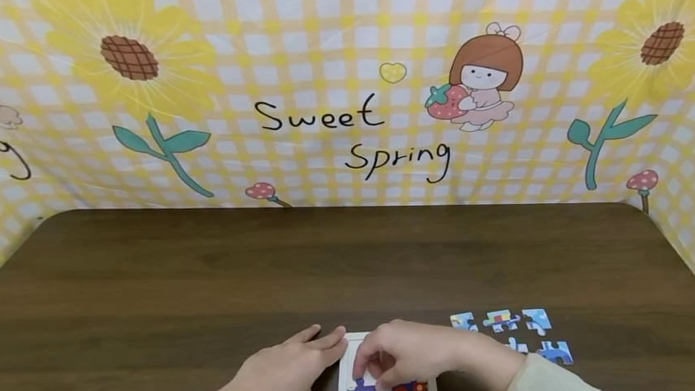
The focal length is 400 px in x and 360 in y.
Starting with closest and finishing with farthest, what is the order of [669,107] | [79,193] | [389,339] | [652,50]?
[389,339] < [652,50] < [669,107] < [79,193]

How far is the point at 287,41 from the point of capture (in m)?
0.45

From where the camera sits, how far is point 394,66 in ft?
1.55

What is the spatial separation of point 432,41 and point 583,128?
0.899 feet

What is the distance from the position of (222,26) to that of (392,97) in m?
0.21

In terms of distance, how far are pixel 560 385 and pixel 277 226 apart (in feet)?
1.57

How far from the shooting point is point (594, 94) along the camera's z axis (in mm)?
504

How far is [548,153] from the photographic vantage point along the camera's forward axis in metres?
0.58

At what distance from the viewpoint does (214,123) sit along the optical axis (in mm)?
539

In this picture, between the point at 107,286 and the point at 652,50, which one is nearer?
the point at 652,50

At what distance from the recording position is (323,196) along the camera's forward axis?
0.67 m

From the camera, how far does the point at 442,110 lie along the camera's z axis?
0.53 m

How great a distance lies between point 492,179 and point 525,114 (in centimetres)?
13.5

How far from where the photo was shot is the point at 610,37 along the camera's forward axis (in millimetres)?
445

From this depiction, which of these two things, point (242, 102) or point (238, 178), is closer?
point (242, 102)

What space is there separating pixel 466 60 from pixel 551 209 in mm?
330

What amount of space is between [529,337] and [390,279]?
0.20m

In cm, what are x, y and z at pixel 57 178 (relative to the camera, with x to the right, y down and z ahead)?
(-44.3, -2.9, 67.4)

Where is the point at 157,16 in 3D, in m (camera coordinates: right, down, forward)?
(-0.189, -0.199, 0.430)

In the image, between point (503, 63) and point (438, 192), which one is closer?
point (503, 63)

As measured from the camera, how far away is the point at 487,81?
1.620 ft

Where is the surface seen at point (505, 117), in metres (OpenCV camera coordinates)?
(0.218, -0.120, 0.531)

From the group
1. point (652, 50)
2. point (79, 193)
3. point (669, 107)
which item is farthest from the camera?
point (79, 193)
